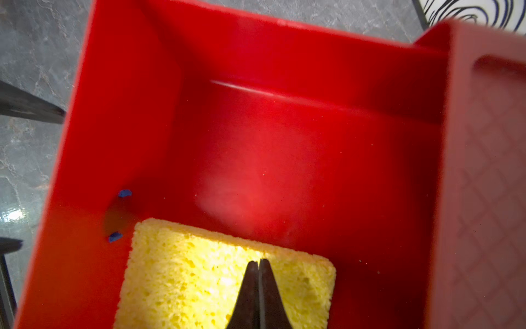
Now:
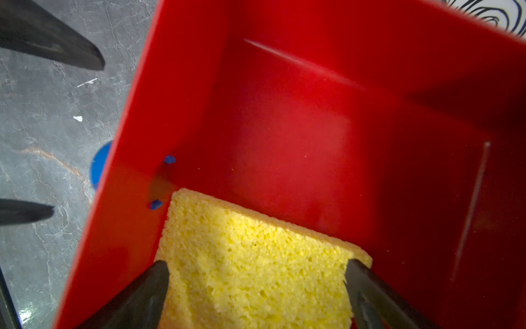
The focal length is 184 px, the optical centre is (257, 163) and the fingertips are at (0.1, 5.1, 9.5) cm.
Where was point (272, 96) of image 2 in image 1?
[229, 123]
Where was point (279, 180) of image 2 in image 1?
[241, 200]
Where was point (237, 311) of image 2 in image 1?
out of view
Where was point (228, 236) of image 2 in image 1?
[190, 260]
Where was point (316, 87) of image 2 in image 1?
[268, 109]
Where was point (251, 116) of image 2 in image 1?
[211, 143]
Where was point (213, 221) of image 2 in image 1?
[174, 247]
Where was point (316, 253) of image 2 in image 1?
[277, 270]
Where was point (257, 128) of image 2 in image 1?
[217, 153]
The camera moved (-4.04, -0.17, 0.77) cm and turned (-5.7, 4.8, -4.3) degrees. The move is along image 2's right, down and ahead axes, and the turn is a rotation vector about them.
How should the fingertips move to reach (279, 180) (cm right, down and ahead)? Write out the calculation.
In image 1: (241, 200)
Lens distortion: small
Without the rotation = (241, 200) rotated by (5.7, -4.8, 4.3) degrees = (224, 180)
Shift in x = 224 - 279 = -55 px
Pixels from centre = 224 - 257 = -33 px
Depth = (focal length × move right - pixels from centre × move ahead) / shift = (184 × (-4.04) - (-33) × 0.77) / (-55) = (-743.36 - (-25.41)) / (-55) = -717.95 / (-55) = 13.1 cm
Right of the camera = (x - centre x) × depth / focal length = (279 - 257) × 13.1 / 184 = 1.6 cm
Down from the camera = (y - centre y) × depth / focal length = (180 - 163) × 13.1 / 184 = 1.2 cm
From the fingertips = (right, down, depth) - fingertips = (1.6, 1.2, 13.1) - (0.1, 5.1, 9.5) = (1.5, -3.9, 3.6) cm
If I closed now, would that point be between the fingertips? no
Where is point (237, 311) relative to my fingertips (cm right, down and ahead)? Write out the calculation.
In image 1: out of view, so can't triangulate
Estimated depth ≈ 10.9 cm
Right of the camera ≈ -1.2 cm
Down from the camera ≈ 8.1 cm
From the fingertips = (right, down, depth) - fingertips = (-1.2, 8.1, 10.9) - (0.1, 5.1, 9.5) = (-1.3, 3.0, 1.4) cm
If I closed now, would that point be between the fingertips? no
